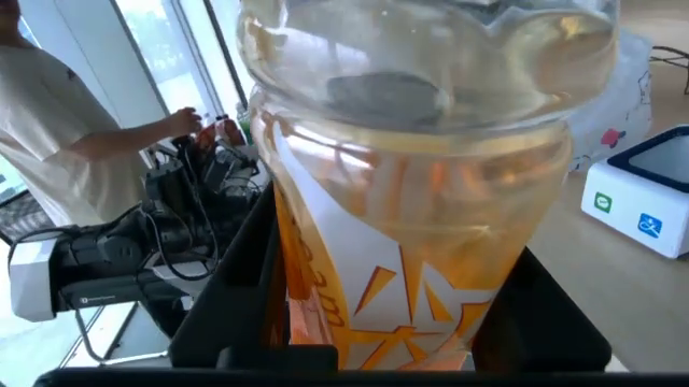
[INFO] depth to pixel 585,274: 0.33 m
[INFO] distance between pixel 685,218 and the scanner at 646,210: 0.03 m
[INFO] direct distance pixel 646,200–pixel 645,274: 0.07 m
